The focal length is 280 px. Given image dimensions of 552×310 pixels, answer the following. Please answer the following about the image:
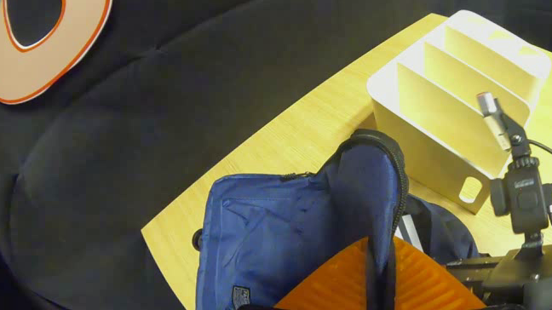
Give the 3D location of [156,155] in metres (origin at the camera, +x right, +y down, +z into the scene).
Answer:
(-0.236, 0.006, 0.495)

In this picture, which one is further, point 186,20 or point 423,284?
point 186,20

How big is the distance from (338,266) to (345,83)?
0.616 meters

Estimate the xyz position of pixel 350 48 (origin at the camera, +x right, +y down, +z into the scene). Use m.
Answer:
(0.178, -0.312, 0.632)

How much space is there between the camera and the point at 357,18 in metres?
0.556

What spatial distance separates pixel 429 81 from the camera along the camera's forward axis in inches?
14.01

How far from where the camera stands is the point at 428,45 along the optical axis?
0.399m

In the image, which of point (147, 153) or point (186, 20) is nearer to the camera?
point (186, 20)

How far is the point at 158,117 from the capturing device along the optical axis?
1.454 ft

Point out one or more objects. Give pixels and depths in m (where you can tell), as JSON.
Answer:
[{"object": "wooden table", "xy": [303, 134], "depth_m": 0.602}, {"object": "blue schoolbag", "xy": [262, 245]}, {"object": "white bookshelf", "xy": [457, 100], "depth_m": 0.331}]

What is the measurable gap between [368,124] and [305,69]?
0.205 metres

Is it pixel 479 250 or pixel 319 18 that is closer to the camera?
pixel 479 250

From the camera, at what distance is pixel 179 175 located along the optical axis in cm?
57.3

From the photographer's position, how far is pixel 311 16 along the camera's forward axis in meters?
0.477

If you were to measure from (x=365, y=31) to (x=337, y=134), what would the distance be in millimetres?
330

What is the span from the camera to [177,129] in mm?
489

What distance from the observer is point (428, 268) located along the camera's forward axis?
9.3 centimetres

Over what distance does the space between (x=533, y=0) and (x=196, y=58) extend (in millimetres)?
1458
